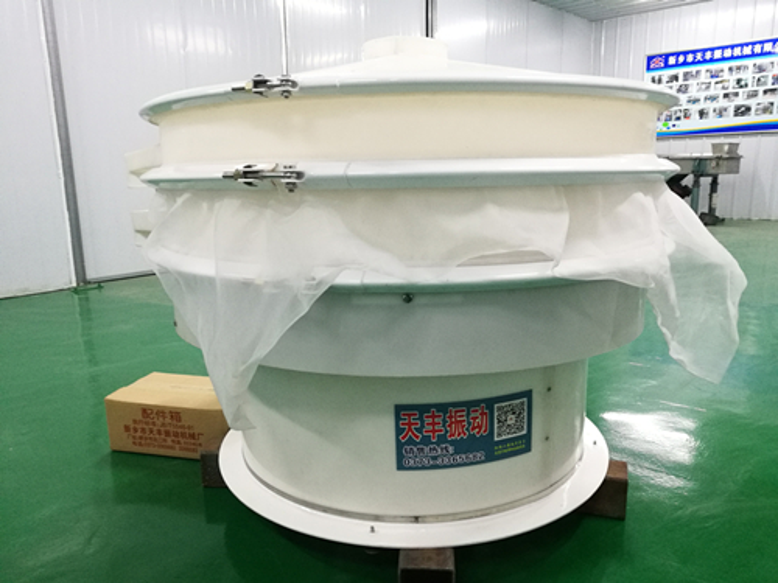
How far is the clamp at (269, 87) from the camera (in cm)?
83.7
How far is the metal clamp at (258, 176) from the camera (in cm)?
86.4
